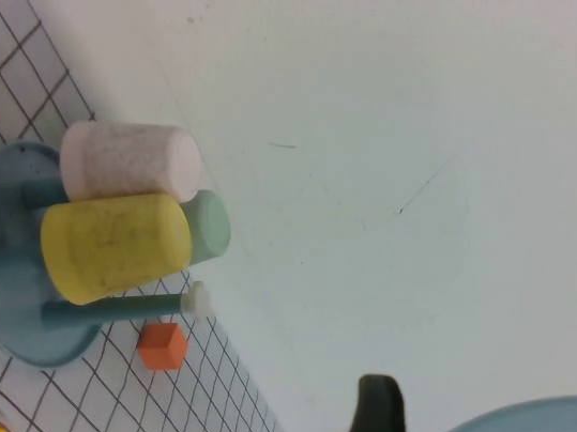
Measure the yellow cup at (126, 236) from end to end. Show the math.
Real size: about 11.0 cm
Endpoints: (45, 262), (186, 218)
Size in pixels = sqrt((186 - 45)^2 + (262 - 218)^2) = 148 px
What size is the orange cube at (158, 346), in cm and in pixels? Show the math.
Real size: about 5.5 cm
Endpoints: (137, 346), (186, 346)
Size in pixels = 186 - 137 = 49 px
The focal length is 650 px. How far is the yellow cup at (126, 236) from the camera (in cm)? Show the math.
Depth = focal length * real size / size in pixels = 650 * 11.0 / 148 = 48.3 cm
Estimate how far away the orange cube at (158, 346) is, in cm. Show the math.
Depth = focal length * real size / size in pixels = 650 * 5.5 / 49 = 73.0 cm
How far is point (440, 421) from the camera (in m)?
1.033
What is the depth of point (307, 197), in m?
0.772
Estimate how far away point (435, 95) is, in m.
0.670
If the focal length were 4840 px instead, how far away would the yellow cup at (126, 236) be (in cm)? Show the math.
Depth = focal length * real size / size in pixels = 4840 * 11.0 / 148 = 359.7 cm
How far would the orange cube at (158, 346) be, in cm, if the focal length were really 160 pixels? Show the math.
Depth = focal length * real size / size in pixels = 160 * 5.5 / 49 = 18.0 cm
